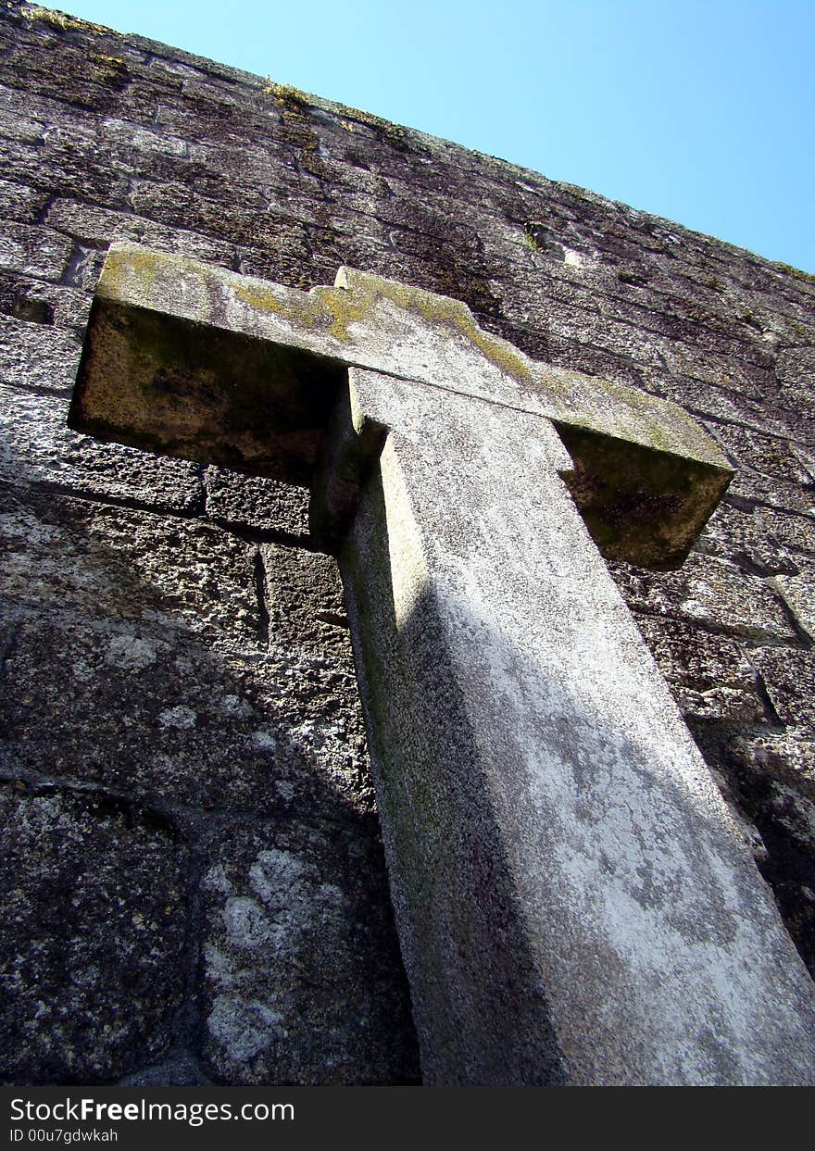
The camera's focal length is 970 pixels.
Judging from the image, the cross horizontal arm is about 1.1 m long.
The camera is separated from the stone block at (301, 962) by 1.2 m.
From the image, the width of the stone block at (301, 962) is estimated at 0.3 m.
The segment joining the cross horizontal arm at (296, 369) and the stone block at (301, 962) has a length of 0.9 m.
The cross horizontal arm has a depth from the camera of 1.6 m.
